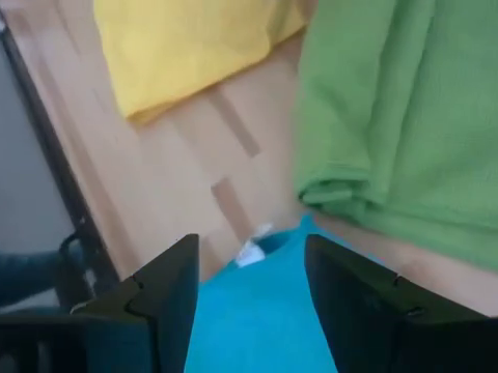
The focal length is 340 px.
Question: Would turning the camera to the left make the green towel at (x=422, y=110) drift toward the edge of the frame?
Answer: yes

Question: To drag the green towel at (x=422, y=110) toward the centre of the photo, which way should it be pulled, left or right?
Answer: left

